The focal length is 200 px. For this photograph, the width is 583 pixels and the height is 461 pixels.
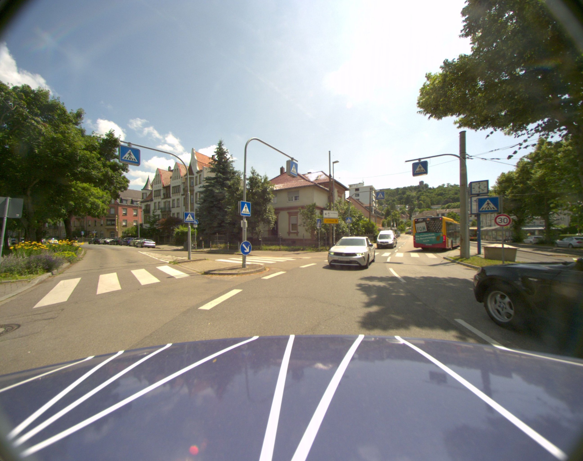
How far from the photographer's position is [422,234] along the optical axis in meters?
18.6

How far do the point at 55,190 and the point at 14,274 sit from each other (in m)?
9.70

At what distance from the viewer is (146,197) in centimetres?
5582

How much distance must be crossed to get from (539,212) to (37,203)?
5542 centimetres

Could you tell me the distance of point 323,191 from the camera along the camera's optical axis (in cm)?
2662

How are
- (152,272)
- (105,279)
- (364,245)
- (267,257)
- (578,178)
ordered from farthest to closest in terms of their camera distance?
(267,257) → (364,245) → (152,272) → (105,279) → (578,178)

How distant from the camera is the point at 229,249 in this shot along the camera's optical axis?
764 inches

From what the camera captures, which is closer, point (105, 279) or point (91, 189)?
point (105, 279)

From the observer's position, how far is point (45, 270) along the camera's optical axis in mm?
8580

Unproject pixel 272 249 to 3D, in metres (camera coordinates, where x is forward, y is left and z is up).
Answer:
(19.73, 1.92, -1.62)

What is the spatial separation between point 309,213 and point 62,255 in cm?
1808

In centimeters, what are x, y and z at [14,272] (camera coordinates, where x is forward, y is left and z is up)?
(764, 1039, -149)

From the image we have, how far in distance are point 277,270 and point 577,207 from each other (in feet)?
34.5

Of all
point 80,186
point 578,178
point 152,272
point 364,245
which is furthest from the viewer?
point 80,186

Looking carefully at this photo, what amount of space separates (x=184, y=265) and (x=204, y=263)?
1.13m

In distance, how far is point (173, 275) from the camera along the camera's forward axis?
8.47 meters

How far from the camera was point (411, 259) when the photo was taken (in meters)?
13.6

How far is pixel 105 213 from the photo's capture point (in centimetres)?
2748

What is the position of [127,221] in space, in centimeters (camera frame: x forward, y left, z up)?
(6406, 5165, 342)

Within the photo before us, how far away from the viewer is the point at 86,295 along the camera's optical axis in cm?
596

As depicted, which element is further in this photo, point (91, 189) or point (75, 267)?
point (91, 189)

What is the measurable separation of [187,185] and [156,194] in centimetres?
1616

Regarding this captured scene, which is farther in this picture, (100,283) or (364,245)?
(364,245)
